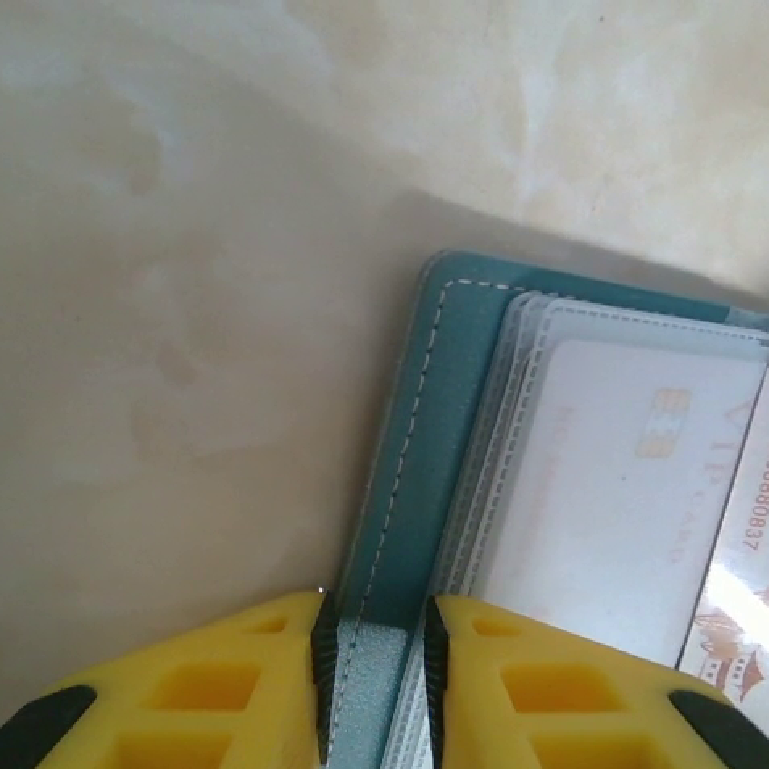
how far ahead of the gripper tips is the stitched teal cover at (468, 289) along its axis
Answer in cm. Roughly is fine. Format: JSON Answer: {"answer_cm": 1}
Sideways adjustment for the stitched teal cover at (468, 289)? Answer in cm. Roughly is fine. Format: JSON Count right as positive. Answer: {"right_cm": 1}
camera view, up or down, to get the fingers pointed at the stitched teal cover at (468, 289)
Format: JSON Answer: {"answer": "up"}
